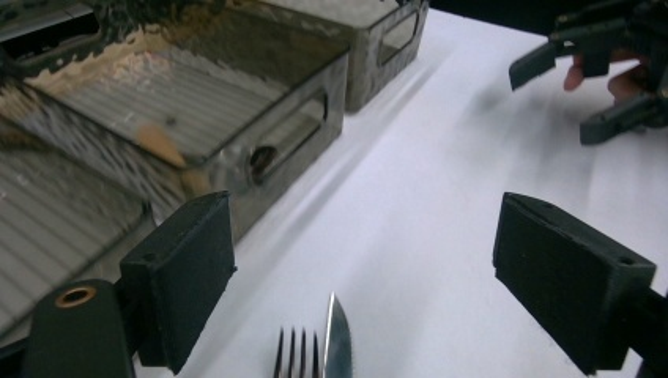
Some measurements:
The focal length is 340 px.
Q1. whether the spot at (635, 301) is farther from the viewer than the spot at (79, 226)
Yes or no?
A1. No.

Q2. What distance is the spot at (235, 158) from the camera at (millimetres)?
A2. 175 mm.

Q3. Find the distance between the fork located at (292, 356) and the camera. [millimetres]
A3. 172 mm.

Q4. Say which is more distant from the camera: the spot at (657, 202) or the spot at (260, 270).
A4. The spot at (657, 202).

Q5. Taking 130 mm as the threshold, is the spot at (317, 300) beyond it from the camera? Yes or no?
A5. Yes.

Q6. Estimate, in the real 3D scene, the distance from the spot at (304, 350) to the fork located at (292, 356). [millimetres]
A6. 7 mm.

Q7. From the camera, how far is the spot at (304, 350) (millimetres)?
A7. 175 mm.

